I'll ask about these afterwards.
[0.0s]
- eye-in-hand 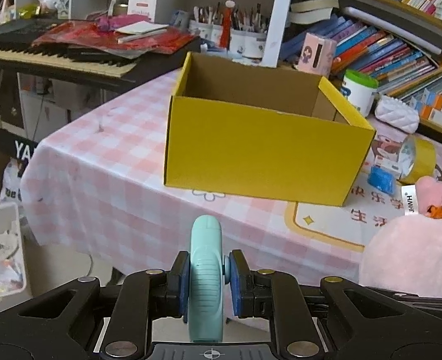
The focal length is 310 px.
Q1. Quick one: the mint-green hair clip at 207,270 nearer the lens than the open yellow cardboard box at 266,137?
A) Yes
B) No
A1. A) Yes

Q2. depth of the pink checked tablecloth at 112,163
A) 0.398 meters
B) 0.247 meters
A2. A) 0.398 meters

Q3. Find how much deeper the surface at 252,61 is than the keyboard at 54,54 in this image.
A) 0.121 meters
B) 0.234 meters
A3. B) 0.234 meters

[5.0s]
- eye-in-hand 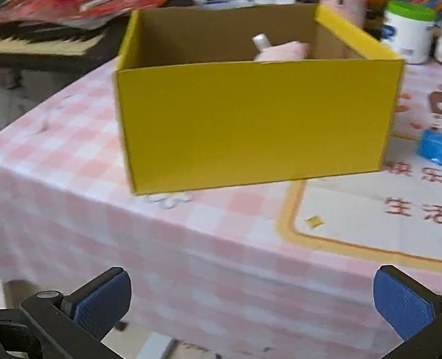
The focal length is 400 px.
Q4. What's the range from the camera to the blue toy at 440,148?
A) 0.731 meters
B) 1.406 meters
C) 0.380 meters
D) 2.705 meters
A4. C) 0.380 meters

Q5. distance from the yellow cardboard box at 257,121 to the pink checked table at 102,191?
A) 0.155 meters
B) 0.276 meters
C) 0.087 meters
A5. A) 0.155 meters

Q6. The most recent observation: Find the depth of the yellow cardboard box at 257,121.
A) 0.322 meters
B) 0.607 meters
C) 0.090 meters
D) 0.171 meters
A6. A) 0.322 meters

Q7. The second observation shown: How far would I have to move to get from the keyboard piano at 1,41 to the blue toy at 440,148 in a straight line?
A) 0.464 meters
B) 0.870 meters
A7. B) 0.870 meters

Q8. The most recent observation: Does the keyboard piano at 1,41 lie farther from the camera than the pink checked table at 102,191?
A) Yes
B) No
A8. A) Yes

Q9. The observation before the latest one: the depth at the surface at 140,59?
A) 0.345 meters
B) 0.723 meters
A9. B) 0.723 meters

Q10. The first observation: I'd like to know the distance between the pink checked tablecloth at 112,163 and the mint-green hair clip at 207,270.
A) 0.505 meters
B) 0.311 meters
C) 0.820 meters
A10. B) 0.311 meters

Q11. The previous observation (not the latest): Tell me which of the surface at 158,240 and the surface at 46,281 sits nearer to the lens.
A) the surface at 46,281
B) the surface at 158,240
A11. B) the surface at 158,240

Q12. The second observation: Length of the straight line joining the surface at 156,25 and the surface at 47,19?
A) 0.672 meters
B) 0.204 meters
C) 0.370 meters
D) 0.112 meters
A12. C) 0.370 meters

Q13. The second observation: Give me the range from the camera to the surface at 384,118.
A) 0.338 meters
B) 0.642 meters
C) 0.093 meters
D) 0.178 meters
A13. A) 0.338 meters

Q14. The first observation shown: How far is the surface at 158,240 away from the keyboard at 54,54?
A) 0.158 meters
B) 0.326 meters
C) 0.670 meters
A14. C) 0.670 meters

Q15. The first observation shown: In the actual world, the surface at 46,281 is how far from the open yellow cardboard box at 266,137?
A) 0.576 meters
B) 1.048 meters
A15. B) 1.048 meters

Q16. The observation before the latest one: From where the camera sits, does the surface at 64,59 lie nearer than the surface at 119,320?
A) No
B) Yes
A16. A) No

